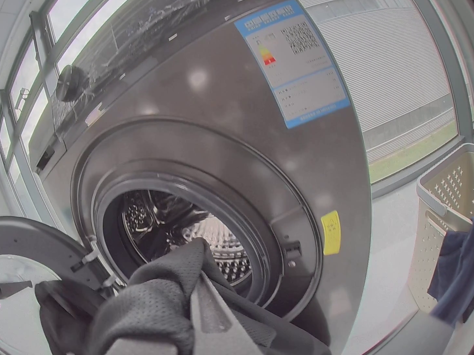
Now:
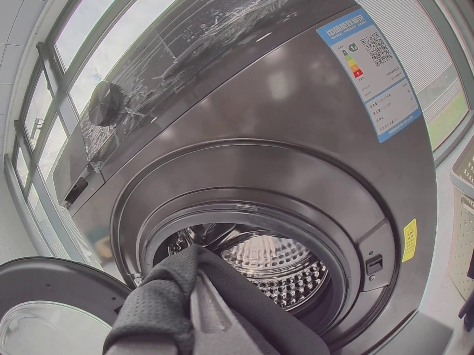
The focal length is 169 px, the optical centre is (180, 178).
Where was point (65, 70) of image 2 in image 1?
[55, 41]
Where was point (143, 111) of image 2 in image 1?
[94, 91]
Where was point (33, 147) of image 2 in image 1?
[17, 118]
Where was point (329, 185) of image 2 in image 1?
[238, 165]
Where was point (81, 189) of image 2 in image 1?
[49, 156]
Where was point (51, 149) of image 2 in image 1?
[34, 121]
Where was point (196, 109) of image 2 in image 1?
[130, 92]
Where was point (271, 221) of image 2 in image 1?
[187, 192]
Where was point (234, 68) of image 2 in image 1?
[161, 58]
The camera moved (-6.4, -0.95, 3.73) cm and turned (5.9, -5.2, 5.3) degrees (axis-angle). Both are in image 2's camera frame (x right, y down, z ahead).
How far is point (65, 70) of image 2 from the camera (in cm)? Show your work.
In image 1: (55, 41)
Lens distortion: too large to triangulate
Depth ≈ 138.1 cm
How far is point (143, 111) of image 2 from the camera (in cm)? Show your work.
In image 1: (94, 91)
Lens distortion: too large to triangulate
Depth ≈ 18.0 cm
